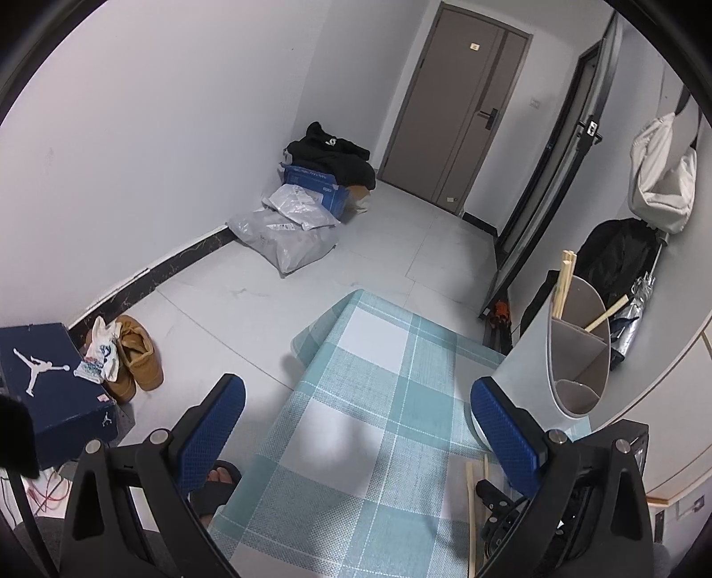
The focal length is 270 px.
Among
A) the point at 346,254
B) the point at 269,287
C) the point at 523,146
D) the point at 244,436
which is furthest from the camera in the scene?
the point at 523,146

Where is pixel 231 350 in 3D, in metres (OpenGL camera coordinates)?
(-0.349, -0.133, -0.713)

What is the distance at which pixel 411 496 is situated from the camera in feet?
0.617

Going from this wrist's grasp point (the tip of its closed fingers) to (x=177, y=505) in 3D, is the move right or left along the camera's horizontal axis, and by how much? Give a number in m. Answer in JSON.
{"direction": "left", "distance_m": 0.039}

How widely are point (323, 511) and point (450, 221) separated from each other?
7.513 feet

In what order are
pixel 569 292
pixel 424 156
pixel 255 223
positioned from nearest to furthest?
pixel 569 292
pixel 255 223
pixel 424 156

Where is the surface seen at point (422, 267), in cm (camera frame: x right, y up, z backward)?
(34.9, 18.6, -137.8)

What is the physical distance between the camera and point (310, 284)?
1024 mm

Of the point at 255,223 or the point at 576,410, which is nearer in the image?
the point at 576,410

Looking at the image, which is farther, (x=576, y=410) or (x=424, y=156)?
(x=424, y=156)

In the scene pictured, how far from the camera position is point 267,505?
15.3 centimetres

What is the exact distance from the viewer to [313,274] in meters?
1.069

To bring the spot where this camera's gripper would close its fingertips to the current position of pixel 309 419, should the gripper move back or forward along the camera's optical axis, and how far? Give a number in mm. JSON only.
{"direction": "forward", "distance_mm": 89}

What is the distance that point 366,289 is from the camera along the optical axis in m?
1.105

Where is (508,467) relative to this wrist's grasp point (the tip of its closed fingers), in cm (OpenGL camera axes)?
(5.0, -1.8, 6.3)

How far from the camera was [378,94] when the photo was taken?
1616 mm

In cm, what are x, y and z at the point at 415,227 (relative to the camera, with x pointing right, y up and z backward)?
(40.7, 51.4, -177.7)

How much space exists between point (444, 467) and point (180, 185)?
968 millimetres

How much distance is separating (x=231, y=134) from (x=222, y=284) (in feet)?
1.794

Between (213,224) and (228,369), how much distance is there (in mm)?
605

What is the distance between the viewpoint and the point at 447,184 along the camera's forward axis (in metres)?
2.236

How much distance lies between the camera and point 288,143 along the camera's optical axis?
1104mm

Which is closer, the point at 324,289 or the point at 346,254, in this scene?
the point at 324,289

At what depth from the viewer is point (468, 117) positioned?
70.89 inches

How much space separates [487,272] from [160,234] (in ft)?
5.658

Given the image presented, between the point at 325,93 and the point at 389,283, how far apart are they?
1.038 m

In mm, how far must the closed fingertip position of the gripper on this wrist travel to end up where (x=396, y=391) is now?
157
